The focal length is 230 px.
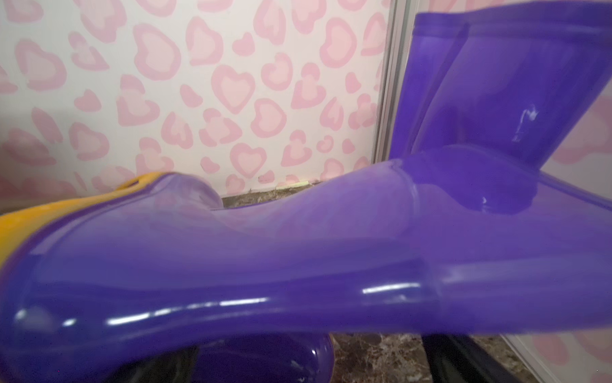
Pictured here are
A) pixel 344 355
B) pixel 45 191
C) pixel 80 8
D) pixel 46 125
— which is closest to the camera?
pixel 344 355

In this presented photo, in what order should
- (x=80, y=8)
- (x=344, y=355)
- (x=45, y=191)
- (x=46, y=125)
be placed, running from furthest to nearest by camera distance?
(x=45, y=191) > (x=46, y=125) > (x=80, y=8) > (x=344, y=355)

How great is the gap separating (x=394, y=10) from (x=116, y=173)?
576 mm

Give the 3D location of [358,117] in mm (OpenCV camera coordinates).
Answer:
(113, -149, 488)

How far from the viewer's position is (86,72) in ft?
1.17

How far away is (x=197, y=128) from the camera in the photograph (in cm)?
42.9

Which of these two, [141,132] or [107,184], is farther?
[107,184]

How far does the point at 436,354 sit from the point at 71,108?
54.8 centimetres

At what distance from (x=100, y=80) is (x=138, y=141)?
3.82 inches

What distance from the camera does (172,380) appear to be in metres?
0.08

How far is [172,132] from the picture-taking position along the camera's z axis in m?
0.42

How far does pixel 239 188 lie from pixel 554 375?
53.2 cm

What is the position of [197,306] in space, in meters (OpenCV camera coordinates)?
(-0.039, 0.039, 0.082)

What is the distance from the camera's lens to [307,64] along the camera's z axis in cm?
41.6

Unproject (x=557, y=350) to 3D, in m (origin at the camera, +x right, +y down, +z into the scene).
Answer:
(0.289, 0.170, 0.255)

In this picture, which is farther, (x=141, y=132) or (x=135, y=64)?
(x=141, y=132)

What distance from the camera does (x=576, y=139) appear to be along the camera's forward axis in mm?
207

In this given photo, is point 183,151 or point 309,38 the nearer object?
point 309,38

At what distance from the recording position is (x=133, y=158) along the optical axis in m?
0.43

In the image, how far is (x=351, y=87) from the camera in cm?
45.3

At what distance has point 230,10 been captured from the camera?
35.5 cm

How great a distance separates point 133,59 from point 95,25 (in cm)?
5.3
